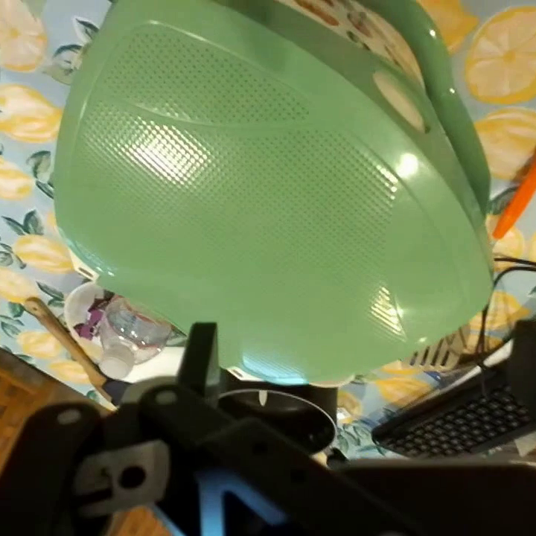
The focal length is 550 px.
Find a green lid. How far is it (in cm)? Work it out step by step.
Location: (262, 200)
Edges: (65, 108), (491, 281)
Size in pixels = sqrt((491 - 65)^2 + (281 - 108)^2) = 460 px
True size: about 25.8 cm
Distance = focal length * true size / size in pixels = 550 * 25.8 / 460 = 30.8 cm
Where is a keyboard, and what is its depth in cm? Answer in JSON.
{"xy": [469, 417], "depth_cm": 70.4}
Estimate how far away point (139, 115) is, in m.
0.283
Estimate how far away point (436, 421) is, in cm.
72.4
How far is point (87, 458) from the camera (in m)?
0.102
